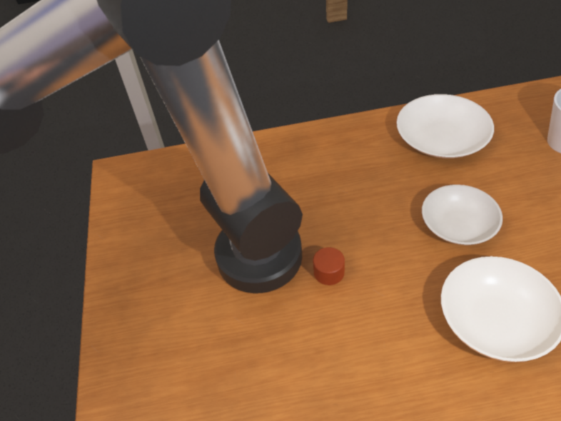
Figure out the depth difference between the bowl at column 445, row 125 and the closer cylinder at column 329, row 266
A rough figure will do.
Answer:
8 in
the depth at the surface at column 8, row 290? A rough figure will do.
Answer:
72 in
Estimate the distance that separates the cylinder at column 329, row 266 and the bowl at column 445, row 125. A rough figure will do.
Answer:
15 in
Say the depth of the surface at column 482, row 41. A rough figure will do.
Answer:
100 in
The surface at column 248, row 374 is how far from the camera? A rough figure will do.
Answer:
27 in
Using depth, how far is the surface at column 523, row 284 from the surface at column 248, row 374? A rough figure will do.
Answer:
15 in
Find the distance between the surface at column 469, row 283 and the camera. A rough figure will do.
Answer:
29 in
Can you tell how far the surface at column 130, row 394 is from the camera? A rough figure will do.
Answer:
27 in
